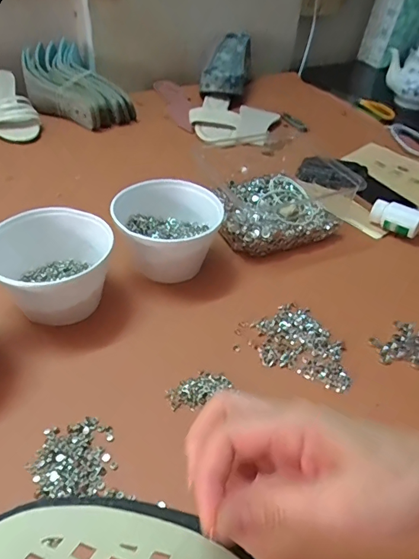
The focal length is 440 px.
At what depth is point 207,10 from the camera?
1.113m

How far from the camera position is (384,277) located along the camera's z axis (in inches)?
27.49

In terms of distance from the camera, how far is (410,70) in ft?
4.468

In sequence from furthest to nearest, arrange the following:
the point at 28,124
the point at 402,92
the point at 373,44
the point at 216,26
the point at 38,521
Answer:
the point at 373,44 → the point at 402,92 → the point at 216,26 → the point at 28,124 → the point at 38,521

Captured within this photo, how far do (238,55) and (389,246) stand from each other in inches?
27.40

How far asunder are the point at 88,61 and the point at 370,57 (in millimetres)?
1213

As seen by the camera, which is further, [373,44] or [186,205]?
[373,44]

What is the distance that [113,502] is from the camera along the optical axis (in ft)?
0.803

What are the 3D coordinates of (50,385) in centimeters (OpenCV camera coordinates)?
(-15.8, 10.5, 43.5)

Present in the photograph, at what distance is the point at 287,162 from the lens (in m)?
0.803

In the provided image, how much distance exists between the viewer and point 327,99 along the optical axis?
3.747 feet

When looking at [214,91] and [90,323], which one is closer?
[90,323]

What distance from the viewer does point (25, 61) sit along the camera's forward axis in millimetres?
905

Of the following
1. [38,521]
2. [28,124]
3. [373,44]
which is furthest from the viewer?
[373,44]

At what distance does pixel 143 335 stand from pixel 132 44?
3.118ft

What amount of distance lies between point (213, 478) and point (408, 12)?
1856 millimetres

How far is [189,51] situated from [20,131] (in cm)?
57.4

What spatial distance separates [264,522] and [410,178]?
0.793 meters

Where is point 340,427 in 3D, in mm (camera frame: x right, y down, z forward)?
(63, 71, 211)

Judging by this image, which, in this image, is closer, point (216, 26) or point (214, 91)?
point (214, 91)

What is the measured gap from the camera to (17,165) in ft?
2.409

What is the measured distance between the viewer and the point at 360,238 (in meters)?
0.680

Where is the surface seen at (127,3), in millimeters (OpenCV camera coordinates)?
(-198, -664, 1085)
